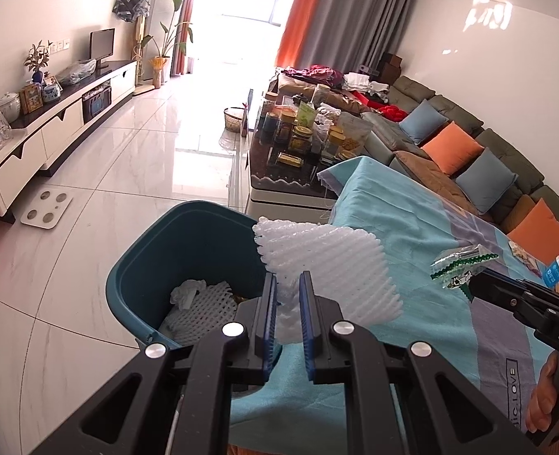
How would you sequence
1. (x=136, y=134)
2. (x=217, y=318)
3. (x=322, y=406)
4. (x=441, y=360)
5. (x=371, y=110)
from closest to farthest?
(x=441, y=360) < (x=322, y=406) < (x=217, y=318) < (x=136, y=134) < (x=371, y=110)

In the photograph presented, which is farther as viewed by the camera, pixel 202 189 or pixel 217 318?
pixel 202 189

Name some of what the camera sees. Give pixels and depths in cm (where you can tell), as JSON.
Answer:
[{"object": "open teal bin", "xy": [185, 238], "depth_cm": 31.0}, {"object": "white foam fruit net", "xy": [325, 267]}]

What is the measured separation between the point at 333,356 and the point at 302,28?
3505mm

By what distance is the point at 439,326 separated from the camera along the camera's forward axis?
0.201 metres

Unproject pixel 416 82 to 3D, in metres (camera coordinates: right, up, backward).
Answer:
(1.485, 1.554, -2.123)

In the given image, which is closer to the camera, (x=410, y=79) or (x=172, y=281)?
(x=172, y=281)

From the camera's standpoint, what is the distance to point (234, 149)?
1713 millimetres

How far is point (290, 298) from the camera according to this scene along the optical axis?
118mm

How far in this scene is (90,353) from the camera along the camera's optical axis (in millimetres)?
576

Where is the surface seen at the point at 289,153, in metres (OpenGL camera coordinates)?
(0.041, 0.297, -0.987)

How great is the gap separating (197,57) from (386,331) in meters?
3.961

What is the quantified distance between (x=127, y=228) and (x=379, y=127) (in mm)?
1865

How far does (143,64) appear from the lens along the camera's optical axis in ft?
6.905

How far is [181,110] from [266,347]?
2.377m

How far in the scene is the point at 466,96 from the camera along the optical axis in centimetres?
165.6

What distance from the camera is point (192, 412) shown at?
4.3cm

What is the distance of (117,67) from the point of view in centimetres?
152.5
